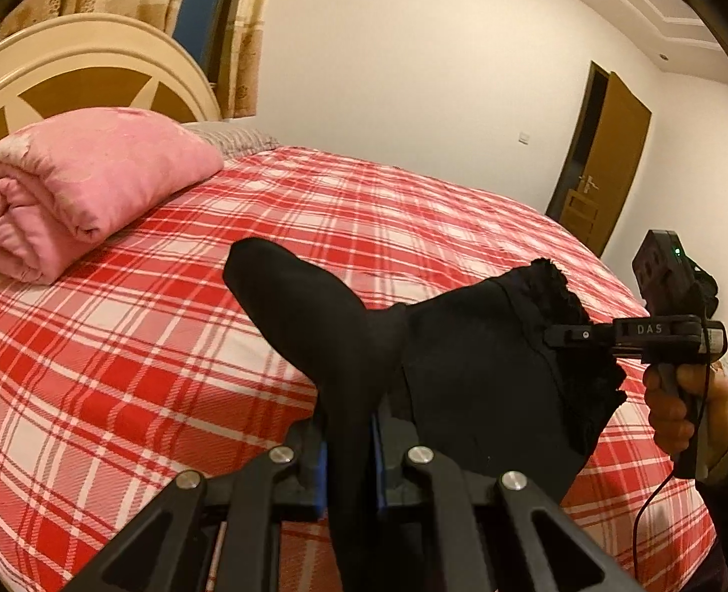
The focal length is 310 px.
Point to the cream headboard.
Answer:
(84, 62)

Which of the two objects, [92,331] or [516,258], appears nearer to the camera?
[92,331]

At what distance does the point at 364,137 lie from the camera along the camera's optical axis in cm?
198.6

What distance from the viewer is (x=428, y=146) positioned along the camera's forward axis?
201.9cm

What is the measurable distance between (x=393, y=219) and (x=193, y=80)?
1159 millimetres

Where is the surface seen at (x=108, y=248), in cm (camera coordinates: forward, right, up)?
(32.7, -36.7, 7.8)

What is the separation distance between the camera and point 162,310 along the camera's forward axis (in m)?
0.26

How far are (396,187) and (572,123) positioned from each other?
2.16 m

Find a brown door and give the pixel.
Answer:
(605, 162)

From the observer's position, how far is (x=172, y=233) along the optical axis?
1.303 ft

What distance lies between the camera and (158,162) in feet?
1.27

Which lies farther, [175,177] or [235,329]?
[175,177]

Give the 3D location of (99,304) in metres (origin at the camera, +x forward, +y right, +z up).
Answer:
(0.241, -0.286, -0.003)

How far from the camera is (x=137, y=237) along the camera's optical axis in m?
0.37

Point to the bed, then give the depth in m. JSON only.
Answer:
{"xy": [159, 356], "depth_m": 0.220}

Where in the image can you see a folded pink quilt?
(74, 188)

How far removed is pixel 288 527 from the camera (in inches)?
5.64

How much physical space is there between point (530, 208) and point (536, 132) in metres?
1.12

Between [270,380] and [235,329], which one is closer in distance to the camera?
[270,380]

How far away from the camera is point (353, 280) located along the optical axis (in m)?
0.40

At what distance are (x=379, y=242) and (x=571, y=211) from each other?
7.493ft
